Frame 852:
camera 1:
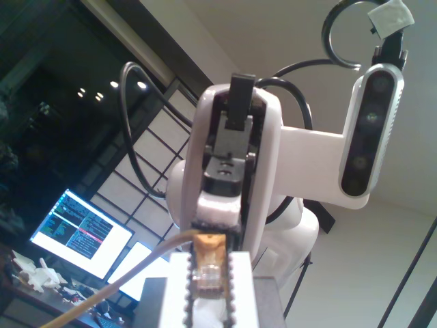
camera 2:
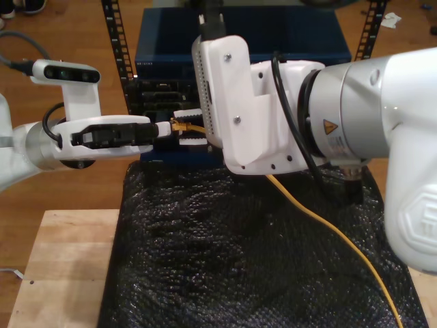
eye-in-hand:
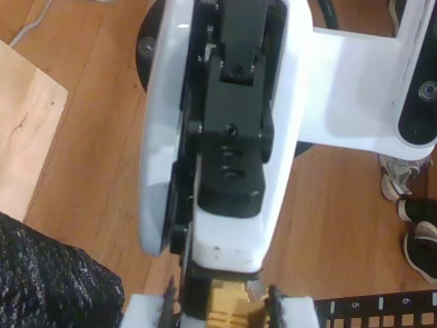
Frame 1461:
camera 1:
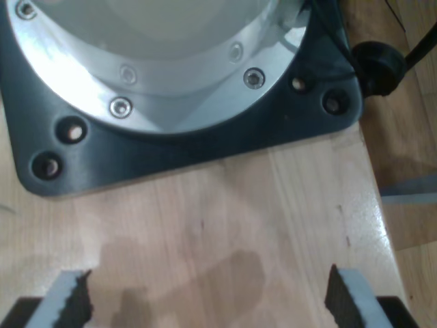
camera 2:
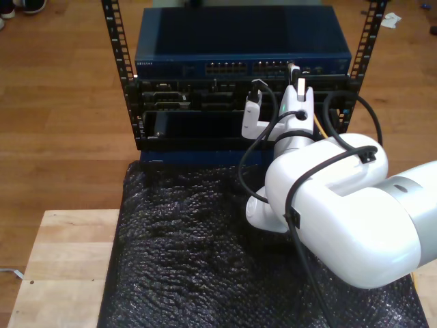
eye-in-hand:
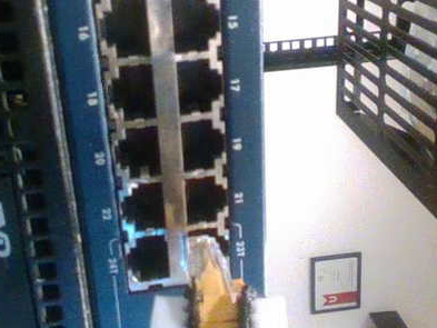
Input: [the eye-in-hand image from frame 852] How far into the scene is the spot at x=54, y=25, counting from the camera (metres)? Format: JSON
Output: {"value_m": 1.73}
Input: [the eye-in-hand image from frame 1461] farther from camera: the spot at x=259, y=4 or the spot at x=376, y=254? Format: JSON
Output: {"value": "spot at x=376, y=254"}
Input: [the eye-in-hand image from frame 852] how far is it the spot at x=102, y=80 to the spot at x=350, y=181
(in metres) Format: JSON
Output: {"value_m": 1.30}
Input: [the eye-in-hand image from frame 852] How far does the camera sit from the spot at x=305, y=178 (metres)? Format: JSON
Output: {"value_m": 2.48}
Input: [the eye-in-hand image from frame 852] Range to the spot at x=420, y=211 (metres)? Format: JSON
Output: {"value_m": 3.05}
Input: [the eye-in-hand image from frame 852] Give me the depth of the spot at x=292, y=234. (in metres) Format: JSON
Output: {"value_m": 2.36}
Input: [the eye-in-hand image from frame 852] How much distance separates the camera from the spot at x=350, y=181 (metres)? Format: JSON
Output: {"value_m": 2.75}
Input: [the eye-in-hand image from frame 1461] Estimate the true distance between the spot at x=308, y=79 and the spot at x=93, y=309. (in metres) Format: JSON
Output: {"value_m": 3.16}
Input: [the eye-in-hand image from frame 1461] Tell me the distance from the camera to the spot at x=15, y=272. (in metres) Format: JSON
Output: {"value_m": 0.15}
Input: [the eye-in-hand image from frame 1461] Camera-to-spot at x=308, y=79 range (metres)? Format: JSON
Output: {"value_m": 3.26}
